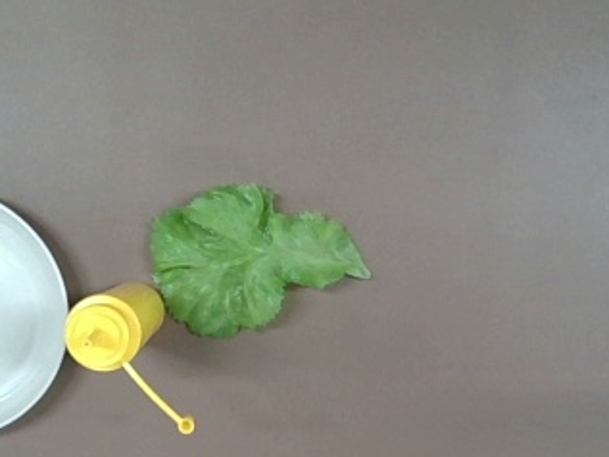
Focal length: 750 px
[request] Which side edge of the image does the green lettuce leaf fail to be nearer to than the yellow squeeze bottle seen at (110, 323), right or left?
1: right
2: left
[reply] 2
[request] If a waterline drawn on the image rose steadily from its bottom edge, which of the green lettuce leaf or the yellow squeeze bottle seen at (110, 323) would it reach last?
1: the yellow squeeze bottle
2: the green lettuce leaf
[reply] 2
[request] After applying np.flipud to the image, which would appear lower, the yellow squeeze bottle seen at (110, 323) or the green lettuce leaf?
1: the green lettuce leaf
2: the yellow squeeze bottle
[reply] 1
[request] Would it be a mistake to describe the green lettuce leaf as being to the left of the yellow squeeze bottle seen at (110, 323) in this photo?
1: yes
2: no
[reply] 1
